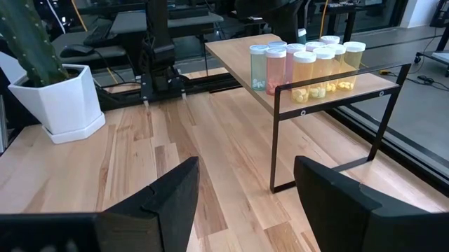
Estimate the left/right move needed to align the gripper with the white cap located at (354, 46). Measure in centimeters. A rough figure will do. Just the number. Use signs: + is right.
15
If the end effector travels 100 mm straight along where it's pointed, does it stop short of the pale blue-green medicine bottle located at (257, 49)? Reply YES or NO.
YES
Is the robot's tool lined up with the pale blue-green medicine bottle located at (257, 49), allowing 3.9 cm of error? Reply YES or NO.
NO
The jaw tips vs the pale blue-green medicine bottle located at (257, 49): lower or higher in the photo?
lower
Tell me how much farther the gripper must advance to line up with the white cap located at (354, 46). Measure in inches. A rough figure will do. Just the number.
8
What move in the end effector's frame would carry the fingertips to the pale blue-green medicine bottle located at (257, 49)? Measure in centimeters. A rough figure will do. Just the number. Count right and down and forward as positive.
[3, -4, 23]
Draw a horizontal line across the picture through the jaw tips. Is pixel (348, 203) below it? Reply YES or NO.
YES
